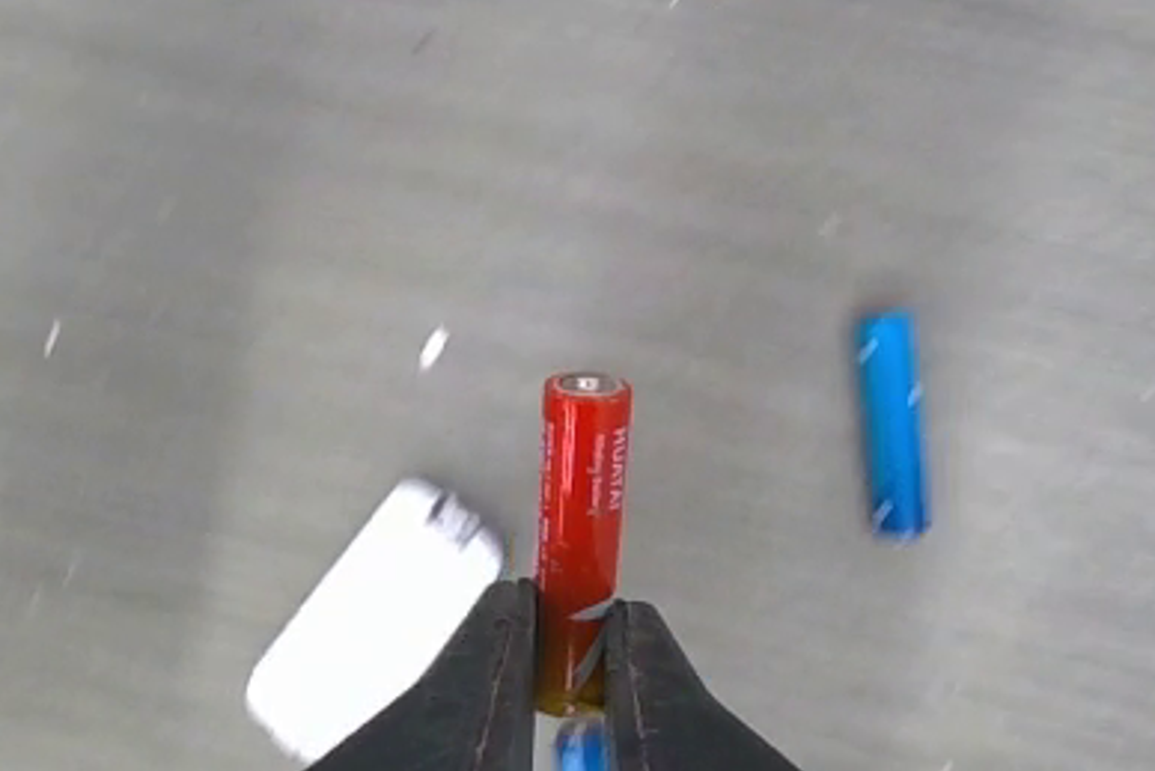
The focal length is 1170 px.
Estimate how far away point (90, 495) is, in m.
0.241
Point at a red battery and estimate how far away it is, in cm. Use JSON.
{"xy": [590, 409], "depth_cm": 13.0}
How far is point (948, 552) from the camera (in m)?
0.231
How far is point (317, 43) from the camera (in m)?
0.229
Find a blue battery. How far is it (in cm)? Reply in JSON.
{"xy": [888, 337], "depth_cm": 21.9}
